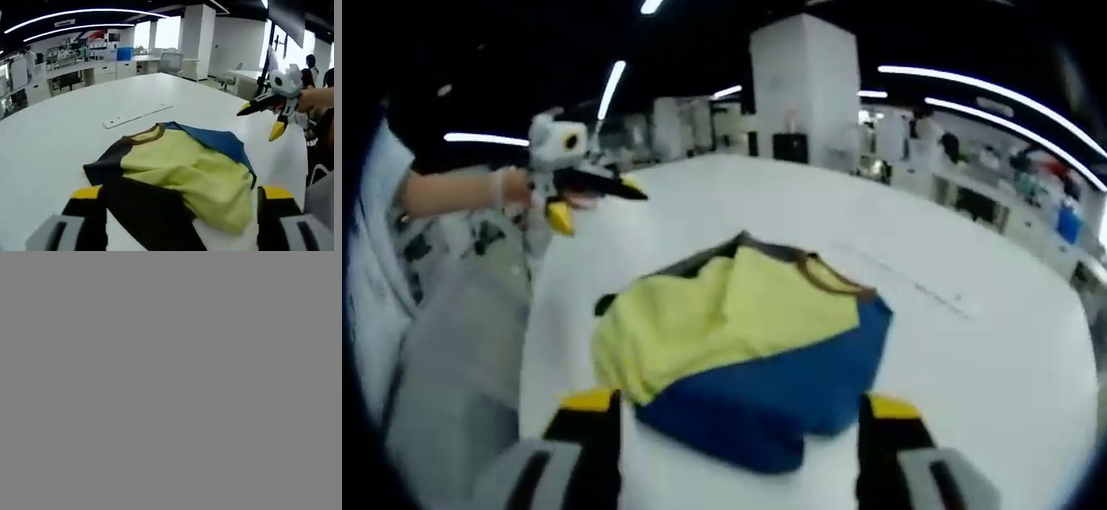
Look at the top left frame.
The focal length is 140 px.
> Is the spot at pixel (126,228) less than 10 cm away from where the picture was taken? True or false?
false
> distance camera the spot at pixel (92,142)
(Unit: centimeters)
Somewhere near 37.9 cm.
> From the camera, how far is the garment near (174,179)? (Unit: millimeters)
247 mm or so.
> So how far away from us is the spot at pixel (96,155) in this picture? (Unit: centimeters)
That's 33.3 cm.
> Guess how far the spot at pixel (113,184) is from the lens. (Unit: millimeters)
Close to 251 mm.
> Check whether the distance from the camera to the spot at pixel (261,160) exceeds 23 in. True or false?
false
